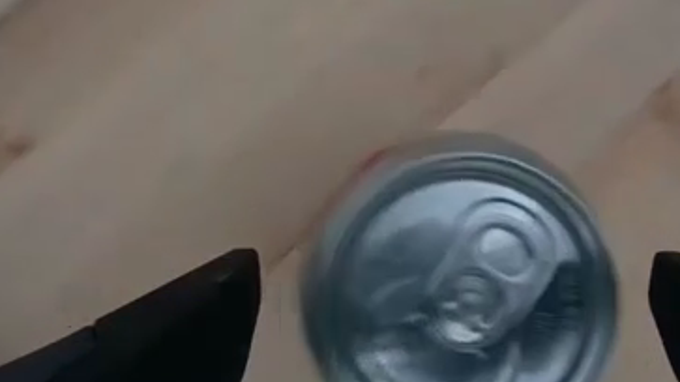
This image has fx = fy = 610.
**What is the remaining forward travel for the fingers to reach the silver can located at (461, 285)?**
7 mm

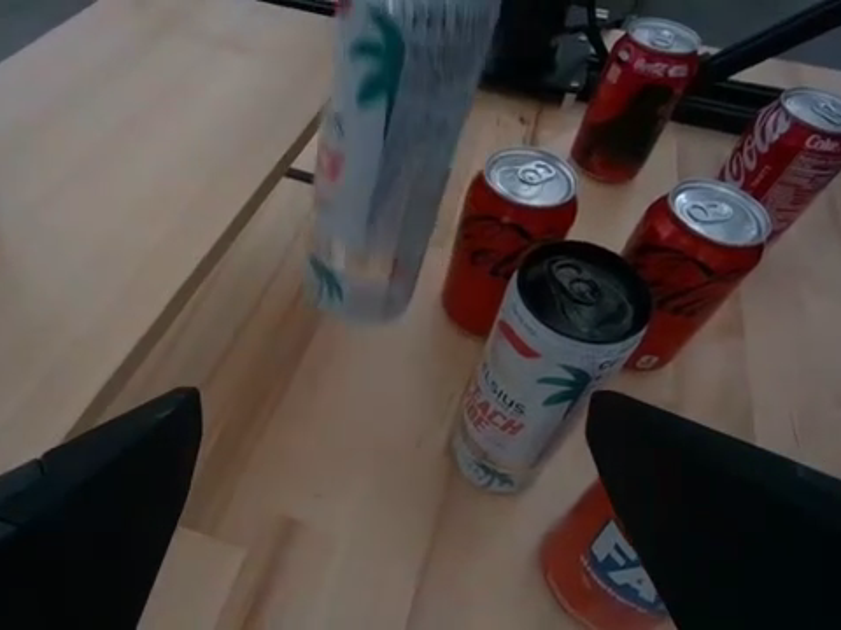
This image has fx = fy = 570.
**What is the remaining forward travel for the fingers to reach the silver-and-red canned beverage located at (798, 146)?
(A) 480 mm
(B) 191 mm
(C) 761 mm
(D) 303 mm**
D

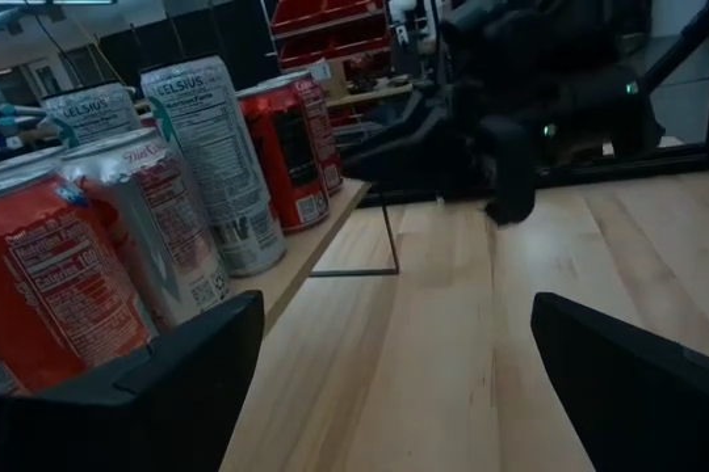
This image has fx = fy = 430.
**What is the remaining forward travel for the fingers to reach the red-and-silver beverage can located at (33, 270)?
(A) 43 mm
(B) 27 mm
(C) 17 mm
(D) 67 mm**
D

